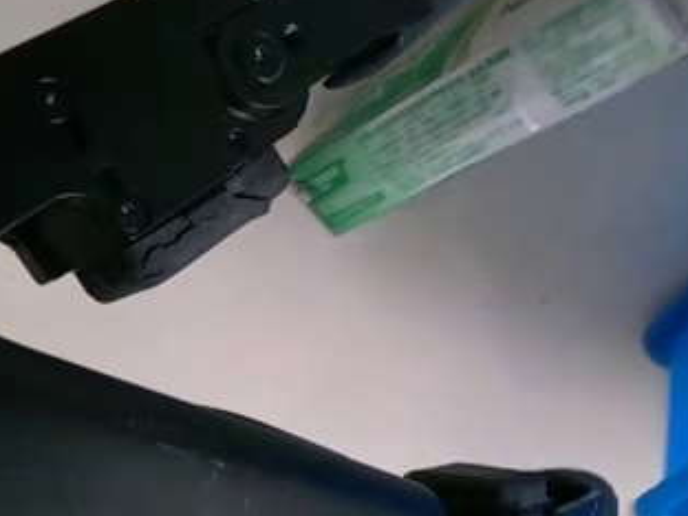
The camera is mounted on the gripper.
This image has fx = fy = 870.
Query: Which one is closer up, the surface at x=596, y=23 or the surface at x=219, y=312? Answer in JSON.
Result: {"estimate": "surface at x=596, y=23"}
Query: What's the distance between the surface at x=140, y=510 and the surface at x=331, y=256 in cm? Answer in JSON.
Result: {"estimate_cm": 23.4}
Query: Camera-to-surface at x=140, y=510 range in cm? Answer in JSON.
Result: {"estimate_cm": 6.6}
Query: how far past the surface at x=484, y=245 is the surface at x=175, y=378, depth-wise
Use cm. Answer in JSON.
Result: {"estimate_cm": 7.8}
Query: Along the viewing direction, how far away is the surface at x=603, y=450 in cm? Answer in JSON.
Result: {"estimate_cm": 33.5}
